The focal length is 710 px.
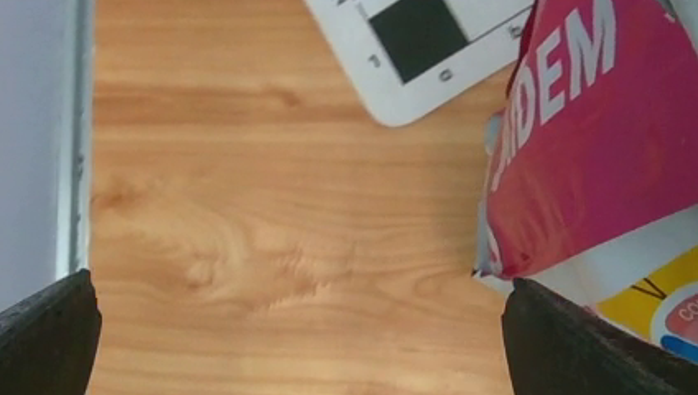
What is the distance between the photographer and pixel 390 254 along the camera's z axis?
1.139ft

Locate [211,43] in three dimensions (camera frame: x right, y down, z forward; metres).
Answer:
(-0.072, -0.080, 0.369)

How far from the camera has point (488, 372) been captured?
0.34m

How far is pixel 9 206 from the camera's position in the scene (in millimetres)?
383

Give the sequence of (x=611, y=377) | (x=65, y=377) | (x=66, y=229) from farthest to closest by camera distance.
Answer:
(x=66, y=229), (x=65, y=377), (x=611, y=377)

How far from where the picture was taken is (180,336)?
0.37m

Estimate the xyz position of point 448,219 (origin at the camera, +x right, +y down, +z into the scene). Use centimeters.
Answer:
(4.6, 1.1, 34.2)

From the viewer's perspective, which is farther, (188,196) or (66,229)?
(66,229)

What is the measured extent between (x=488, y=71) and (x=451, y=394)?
0.15 metres

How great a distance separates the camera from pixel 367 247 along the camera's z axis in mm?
349

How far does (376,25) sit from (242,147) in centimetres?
9.0

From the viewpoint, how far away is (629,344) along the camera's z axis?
109 mm

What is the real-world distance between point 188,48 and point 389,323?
0.18 m

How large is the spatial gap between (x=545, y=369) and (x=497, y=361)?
0.22m

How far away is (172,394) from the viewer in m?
0.37

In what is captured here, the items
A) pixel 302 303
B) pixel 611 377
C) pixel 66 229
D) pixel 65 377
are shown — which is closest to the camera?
pixel 611 377

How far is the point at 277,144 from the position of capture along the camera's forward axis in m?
0.36

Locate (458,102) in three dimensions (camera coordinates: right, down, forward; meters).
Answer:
(0.051, -0.045, 0.342)

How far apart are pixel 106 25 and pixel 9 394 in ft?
1.05

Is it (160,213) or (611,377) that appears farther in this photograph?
(160,213)

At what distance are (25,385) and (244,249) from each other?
0.26 meters

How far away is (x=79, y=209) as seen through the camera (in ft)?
1.30

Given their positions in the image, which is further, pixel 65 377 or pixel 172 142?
pixel 172 142
